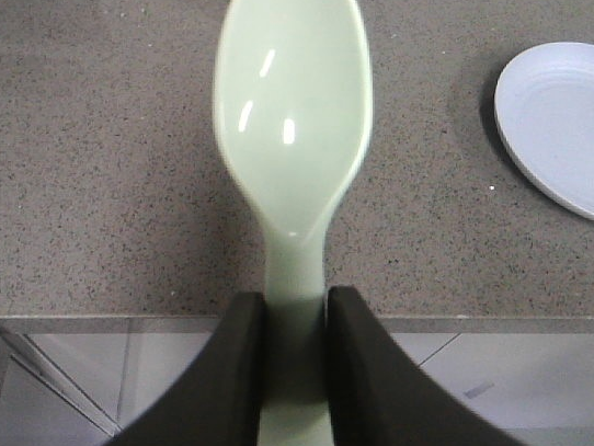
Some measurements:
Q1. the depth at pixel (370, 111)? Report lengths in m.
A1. Around 0.129 m.

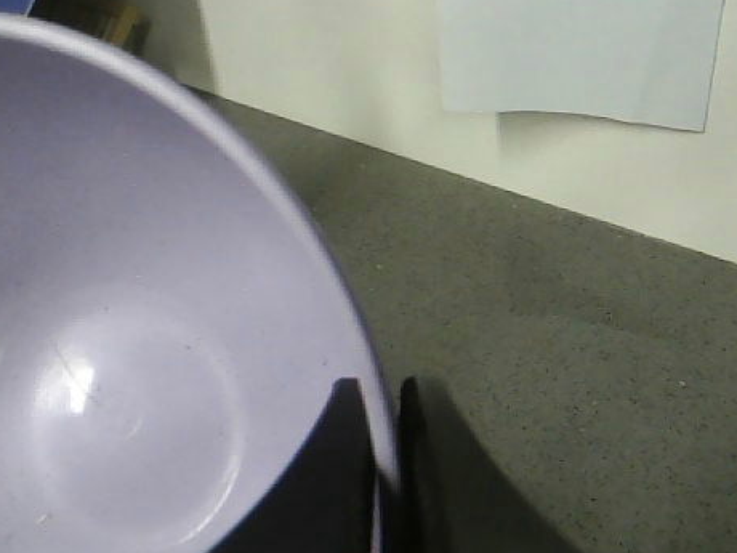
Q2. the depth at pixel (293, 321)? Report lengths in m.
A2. Around 0.143 m.

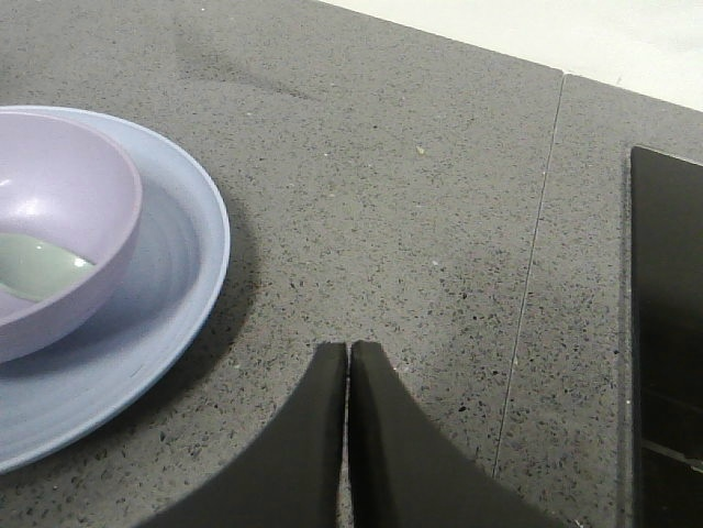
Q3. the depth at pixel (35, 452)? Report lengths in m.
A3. Around 0.186 m.

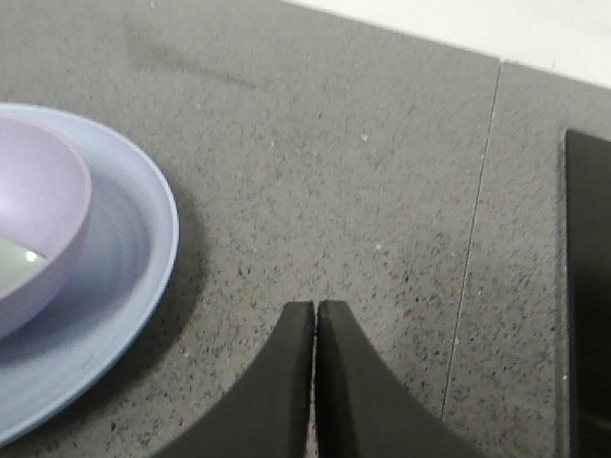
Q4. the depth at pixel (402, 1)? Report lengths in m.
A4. Around 0.508 m.

